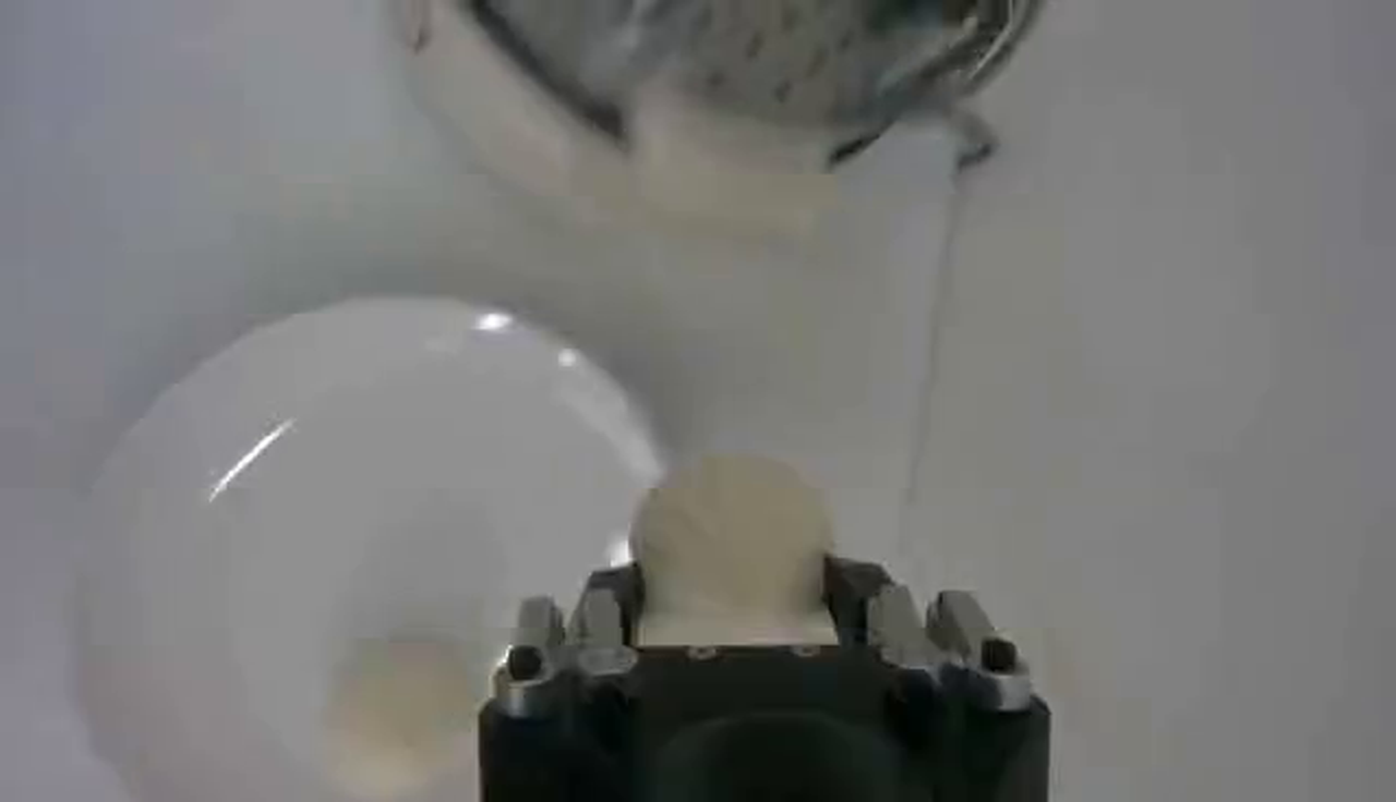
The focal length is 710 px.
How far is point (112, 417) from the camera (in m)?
0.343
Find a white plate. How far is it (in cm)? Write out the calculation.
Pixel: (384, 474)
Endpoints: (197, 370), (409, 631)
Size in the image = √((409 - 197)² + (631 - 370)²) = 336 px
Actual size ≈ 17.3 cm
Depth = focal length · actual size / size in the image = 710 · 17.3 / 336 = 36.6 cm
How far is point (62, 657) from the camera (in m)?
0.335
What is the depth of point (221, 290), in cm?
36.3
